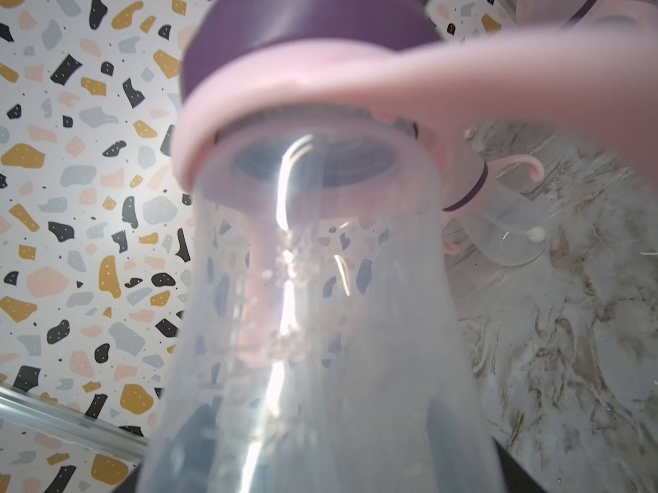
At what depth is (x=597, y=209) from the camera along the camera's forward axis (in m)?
0.328

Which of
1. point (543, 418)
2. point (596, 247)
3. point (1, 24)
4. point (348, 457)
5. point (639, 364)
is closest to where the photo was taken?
point (348, 457)

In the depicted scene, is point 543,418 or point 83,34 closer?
point 543,418

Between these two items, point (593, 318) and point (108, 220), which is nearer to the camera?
point (593, 318)

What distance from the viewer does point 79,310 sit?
48.6cm

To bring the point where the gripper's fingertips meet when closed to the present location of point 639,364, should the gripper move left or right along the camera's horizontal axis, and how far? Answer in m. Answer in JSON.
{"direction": "right", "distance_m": 0.258}

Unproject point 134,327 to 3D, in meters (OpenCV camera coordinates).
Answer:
(-0.381, 0.148, 0.517)

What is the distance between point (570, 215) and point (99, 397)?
820mm

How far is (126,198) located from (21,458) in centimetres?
44.5

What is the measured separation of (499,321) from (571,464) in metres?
0.142

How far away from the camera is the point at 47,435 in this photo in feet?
1.519

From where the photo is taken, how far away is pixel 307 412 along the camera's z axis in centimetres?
7.9

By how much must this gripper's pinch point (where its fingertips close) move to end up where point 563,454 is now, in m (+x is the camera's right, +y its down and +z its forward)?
(0.204, 0.113, 0.143)

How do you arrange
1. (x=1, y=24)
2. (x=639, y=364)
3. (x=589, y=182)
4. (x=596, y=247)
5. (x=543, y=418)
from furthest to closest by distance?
(x=1, y=24) > (x=589, y=182) > (x=596, y=247) > (x=543, y=418) > (x=639, y=364)

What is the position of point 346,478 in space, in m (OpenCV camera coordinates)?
(0.004, 0.050, 0.062)

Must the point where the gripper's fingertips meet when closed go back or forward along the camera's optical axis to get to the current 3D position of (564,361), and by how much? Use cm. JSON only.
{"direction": "forward", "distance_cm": 18.0}

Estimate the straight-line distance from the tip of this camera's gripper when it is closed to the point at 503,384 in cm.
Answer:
29.9

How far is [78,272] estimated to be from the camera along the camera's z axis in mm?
481

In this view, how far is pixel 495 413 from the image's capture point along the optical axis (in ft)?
0.964

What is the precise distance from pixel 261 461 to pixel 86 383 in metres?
0.642

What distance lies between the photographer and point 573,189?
1.194 ft

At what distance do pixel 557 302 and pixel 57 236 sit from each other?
75.1 centimetres

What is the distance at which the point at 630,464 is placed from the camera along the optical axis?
207mm

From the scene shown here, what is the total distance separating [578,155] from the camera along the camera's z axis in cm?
38.5

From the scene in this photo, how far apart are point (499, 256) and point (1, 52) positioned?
82.8cm

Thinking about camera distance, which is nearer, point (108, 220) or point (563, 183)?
point (563, 183)

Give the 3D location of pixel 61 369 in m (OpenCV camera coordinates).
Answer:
(-0.500, 0.214, 0.483)
